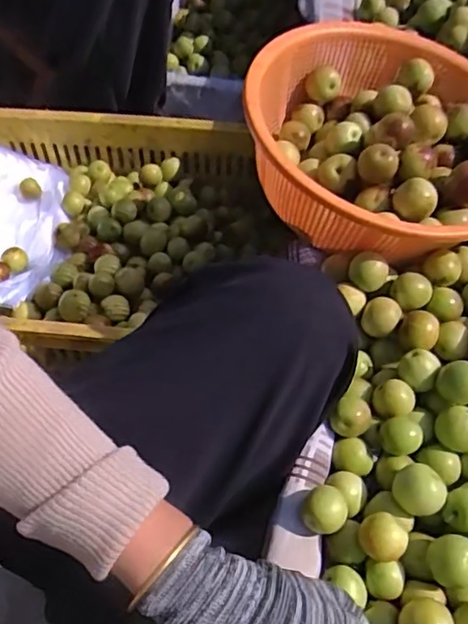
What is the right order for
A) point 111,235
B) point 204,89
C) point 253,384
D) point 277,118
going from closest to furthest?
1. point 253,384
2. point 277,118
3. point 111,235
4. point 204,89

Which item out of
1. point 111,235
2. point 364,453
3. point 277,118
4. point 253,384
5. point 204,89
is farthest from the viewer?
point 204,89

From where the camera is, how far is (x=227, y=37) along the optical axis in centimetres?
112.0

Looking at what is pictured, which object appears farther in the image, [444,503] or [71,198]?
[71,198]

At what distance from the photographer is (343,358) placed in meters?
0.412

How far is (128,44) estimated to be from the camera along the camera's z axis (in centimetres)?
88.9

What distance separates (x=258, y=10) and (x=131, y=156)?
1.515 feet

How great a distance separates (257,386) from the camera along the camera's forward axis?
39.2 centimetres

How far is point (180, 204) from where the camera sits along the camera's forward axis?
0.846 m

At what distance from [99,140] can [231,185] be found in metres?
0.211

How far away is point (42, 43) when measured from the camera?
1053 mm

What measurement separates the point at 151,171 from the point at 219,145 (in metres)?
0.107

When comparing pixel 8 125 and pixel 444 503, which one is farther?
pixel 8 125

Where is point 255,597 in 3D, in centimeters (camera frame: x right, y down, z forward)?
(1.1, 14.7, 29.4)

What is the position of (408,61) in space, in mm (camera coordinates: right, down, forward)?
(171, -244, 626)

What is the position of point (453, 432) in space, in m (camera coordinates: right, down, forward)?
(0.165, 0.091, 0.449)

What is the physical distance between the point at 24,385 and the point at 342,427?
9.48 inches

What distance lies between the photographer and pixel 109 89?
1.000 m

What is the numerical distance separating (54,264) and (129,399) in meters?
0.442

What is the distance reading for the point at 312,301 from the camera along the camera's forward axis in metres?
0.406

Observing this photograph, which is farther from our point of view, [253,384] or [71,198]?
[71,198]

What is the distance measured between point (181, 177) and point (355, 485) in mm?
612

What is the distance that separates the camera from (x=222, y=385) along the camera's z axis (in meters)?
0.390
